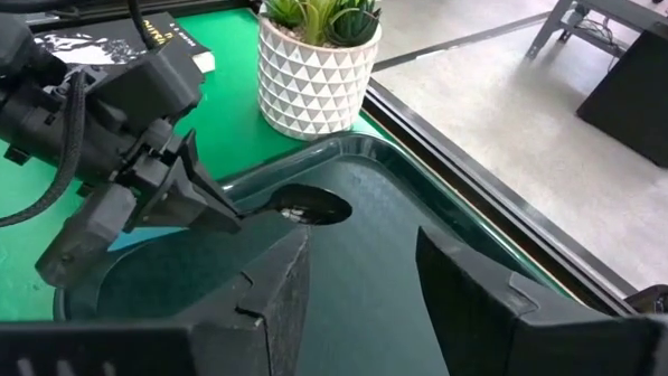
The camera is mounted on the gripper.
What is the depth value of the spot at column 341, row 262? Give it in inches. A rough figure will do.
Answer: 13 inches
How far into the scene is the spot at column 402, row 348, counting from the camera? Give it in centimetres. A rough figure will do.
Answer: 30 centimetres
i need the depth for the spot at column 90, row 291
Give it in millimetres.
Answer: 281 millimetres
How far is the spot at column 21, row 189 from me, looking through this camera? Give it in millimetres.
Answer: 335 millimetres
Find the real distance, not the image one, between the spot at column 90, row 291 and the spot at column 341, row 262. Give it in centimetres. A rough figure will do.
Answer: 20 centimetres
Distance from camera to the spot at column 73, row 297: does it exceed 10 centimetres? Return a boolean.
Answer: true
